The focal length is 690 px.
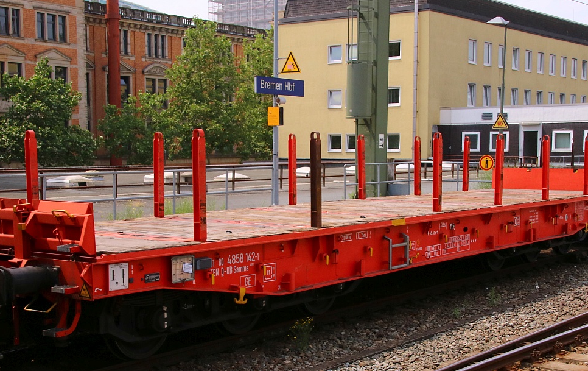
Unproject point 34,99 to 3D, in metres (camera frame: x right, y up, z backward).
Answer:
(-15.12, 5.00, -40.33)

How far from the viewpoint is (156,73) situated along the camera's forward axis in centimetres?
6080

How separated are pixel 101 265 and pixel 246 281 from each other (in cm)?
172

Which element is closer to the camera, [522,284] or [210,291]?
[210,291]

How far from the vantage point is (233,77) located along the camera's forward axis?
172 ft

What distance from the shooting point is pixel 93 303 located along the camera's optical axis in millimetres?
5826

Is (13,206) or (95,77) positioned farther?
(95,77)

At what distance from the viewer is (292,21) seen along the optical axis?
49886 millimetres

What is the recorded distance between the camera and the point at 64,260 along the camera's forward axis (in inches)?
221

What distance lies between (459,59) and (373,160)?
106 ft

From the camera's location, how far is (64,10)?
48.4 metres

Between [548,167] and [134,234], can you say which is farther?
[548,167]

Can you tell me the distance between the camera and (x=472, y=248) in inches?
396

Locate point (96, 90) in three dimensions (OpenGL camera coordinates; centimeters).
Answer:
(-1590, 764, -5577)

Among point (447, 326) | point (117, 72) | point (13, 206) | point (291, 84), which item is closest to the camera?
point (13, 206)

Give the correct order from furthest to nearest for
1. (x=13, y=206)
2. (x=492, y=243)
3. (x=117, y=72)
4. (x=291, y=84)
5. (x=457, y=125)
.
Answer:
(x=117, y=72)
(x=457, y=125)
(x=291, y=84)
(x=492, y=243)
(x=13, y=206)

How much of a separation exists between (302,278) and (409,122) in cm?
3921

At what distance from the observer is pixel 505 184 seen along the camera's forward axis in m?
16.2

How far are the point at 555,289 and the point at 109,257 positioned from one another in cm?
805

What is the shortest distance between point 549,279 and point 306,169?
2798 cm

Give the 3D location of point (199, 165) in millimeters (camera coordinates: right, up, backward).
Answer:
(-842, 180, -6203)

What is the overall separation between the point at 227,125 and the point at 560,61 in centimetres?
2771

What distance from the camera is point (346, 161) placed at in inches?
1687
